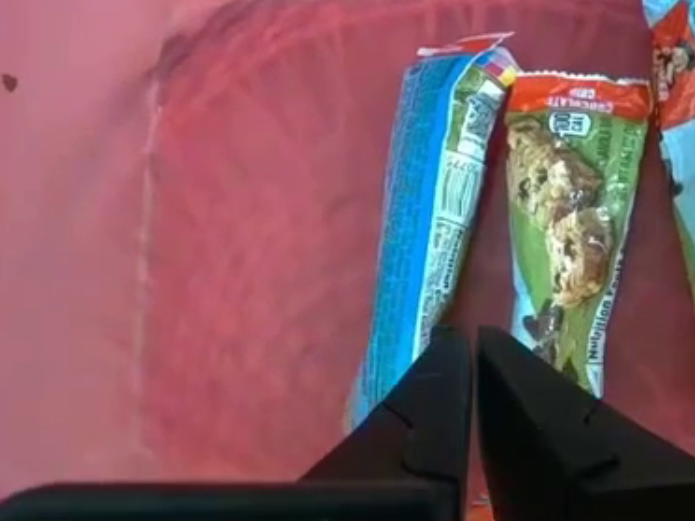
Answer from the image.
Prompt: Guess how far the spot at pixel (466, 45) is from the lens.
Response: 181 mm

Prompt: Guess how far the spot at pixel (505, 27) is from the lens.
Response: 187 mm

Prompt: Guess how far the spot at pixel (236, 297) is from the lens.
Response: 220 mm

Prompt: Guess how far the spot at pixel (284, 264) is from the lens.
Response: 214 mm

